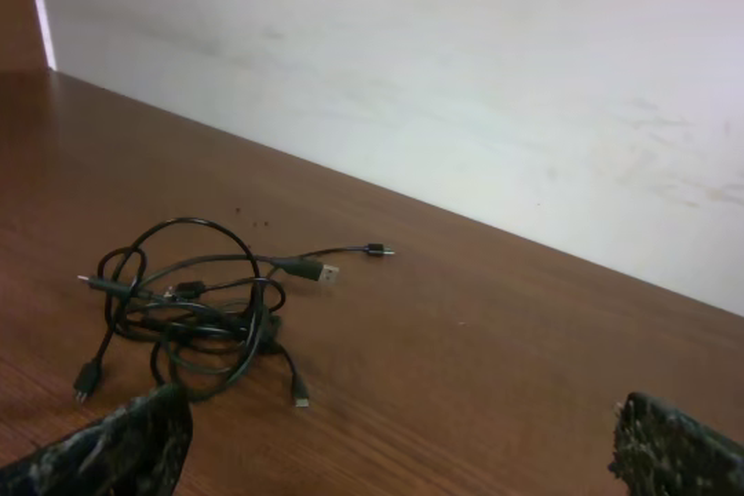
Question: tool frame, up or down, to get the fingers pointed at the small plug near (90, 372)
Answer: down

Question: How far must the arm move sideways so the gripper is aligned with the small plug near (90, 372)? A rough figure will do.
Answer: left by 21 centimeters

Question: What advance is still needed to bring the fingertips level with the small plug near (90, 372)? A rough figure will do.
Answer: ~15 centimeters

